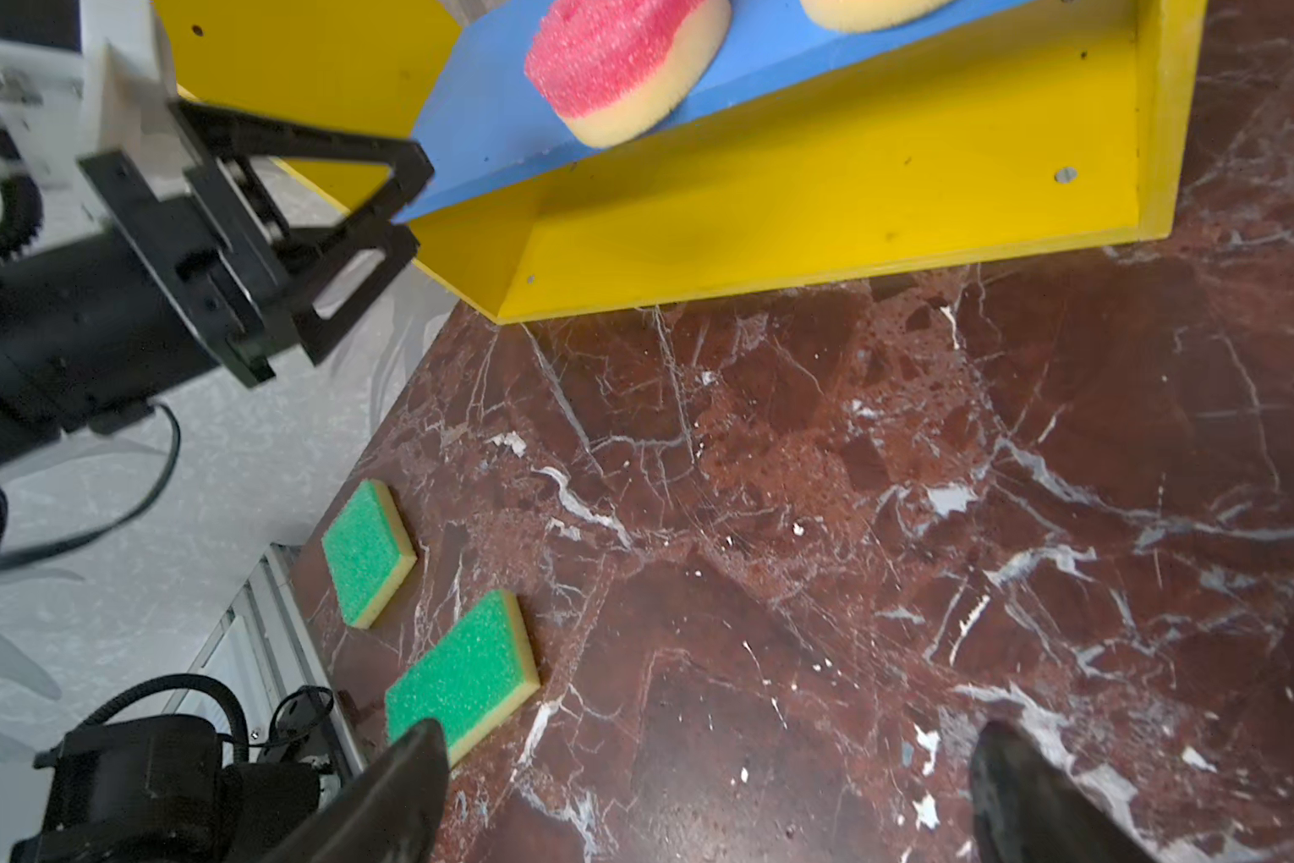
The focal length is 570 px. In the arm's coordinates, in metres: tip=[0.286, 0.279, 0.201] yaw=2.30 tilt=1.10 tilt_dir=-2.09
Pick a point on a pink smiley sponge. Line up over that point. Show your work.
Pink smiley sponge: pixel (634, 25)
Spot straight below the gripper: (943, 770)
Offset right in the image ≈ -0.033 m
Offset up in the image ≈ 0.256 m
Image right, in the arm's axes = (cos(yaw), sin(yaw)) = (cos(2.30), sin(2.30)) = (-0.666, 0.746)
Image up, in the arm's axes = (-sin(yaw), cos(yaw)) = (-0.746, -0.666)
Move = offset right × image right + offset up × image up = -0.033 × (-0.666, 0.746) + 0.256 × (-0.746, -0.666) = (-0.169, -0.195) m
New position = tip + move = (0.286, 0.279) + (-0.169, -0.195) = (0.117, 0.084) m
Length of the move = √((-0.169)² + (-0.195)²) = 0.258 m
Already lined up (within 0.02 m)? 0.258 ≥ 0.02, so no
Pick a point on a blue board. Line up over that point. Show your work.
Blue board: pixel (494, 138)
Spot straight below the gripper: (943, 770)
Offset right in the image ≈ -0.179 m
Offset up in the image ≈ 0.338 m
Image right, in the arm's axes = (cos(yaw), sin(yaw)) = (cos(2.30), sin(2.30)) = (-0.666, 0.746)
Image up, in the arm's axes = (-sin(yaw), cos(yaw)) = (-0.746, -0.666)
Move = offset right × image right + offset up × image up = -0.179 × (-0.666, 0.746) + 0.338 × (-0.746, -0.666) = (-0.133, -0.359) m
New position = tip + move = (0.286, 0.279) + (-0.133, -0.359) = (0.153, -0.080) m
Length of the move = √((-0.133)² + (-0.359)²) = 0.383 m
Already lined up (within 0.02 m)? 0.383 ≥ 0.02, so no
